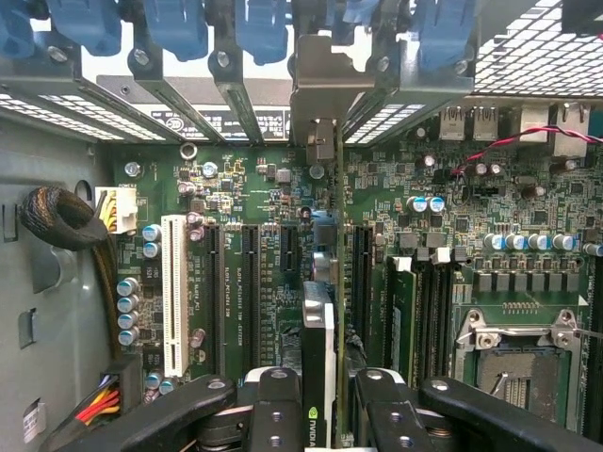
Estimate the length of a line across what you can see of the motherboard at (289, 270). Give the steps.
True span ≈ 27.3 cm
Edges: (119, 260), (592, 290)
Span in the image = sqrt((592 - 119)^2 + (290 - 260)^2) = 474 px
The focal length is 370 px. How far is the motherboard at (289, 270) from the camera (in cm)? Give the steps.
Depth = focal length * true span / span in the image = 370 * 27.3 / 474 = 21.3 cm
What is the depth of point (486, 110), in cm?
18.9
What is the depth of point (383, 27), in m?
0.09
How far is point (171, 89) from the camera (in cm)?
10.5
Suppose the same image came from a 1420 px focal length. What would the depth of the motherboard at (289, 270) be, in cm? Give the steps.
Depth = focal length * true span / span in the image = 1420 * 27.3 / 474 = 81.8 cm
